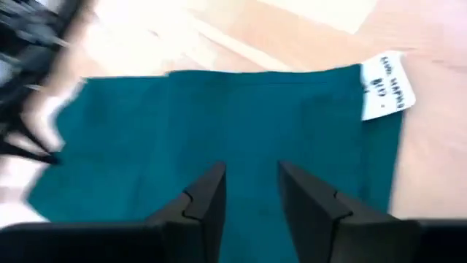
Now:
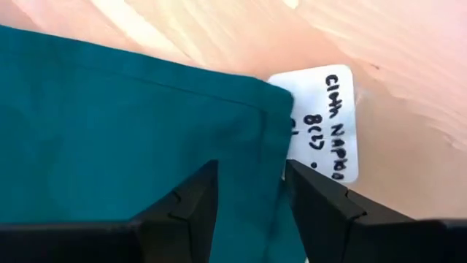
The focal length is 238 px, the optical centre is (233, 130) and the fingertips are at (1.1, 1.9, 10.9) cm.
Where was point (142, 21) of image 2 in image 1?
[269, 56]
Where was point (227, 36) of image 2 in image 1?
[318, 53]
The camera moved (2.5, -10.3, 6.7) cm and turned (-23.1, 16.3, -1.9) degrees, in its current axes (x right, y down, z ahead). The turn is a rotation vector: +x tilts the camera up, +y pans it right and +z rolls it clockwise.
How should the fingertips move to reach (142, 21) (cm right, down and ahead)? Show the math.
Match in image 1: (269, 56)
Lens distortion: small
With the camera's turn undone = (269, 56) rotated by (23.1, -16.3, 1.9) degrees = (205, -72)
Parallax in y = -72 - 21 = -93 px
Pixels from centre = -72 - 130 = -202 px
Depth = (focal length * move down - pixels from centre * move ahead) / parallax = (238 * (-10.3) - (-202) * 6.7) / (-93) = (-2451.4 - (-1353.4)) / (-93) = -1098 / (-93) = 11.8 cm
Right of the camera = (x - centre x) * depth / focal length = (142 - 233) * 11.8 / 238 = -4.5 cm
Down from the camera = (y - centre y) * depth / focal length = (21 - 130) * 11.8 / 238 = -5.4 cm
From the fingertips = (right, down, depth) - fingertips = (-4.5, -5.4, 11.8) - (1.1, 1.9, 10.9) = (-5.6, -7.3, 0.9) cm
Would the fingertips close on that exact spot? no
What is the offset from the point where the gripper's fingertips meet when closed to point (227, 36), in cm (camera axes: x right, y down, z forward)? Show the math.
Match in image 1: (318, 53)
Lens distortion: small
With the camera's turn undone = (318, 53) rotated by (23.1, -16.3, 1.9) degrees = (262, -64)
Parallax in y = -64 - 36 = -100 px
Pixels from centre = -64 - 130 = -194 px
Depth = (focal length * move down - pixels from centre * move ahead) / parallax = (238 * (-10.3) - (-194) * 6.7) / (-100) = (-2451.4 - (-1299.8)) / (-100) = -1151.6 / (-100) = 11.5 cm
Right of the camera = (x - centre x) * depth / focal length = (227 - 233) * 11.5 / 238 = -0.3 cm
Down from the camera = (y - centre y) * depth / focal length = (36 - 130) * 11.5 / 238 = -4.5 cm
From the fingertips = (right, down, depth) - fingertips = (-0.3, -4.5, 11.5) - (1.1, 1.9, 10.9) = (-1.4, -6.4, 0.6) cm
Would the fingertips close on that exact spot? no
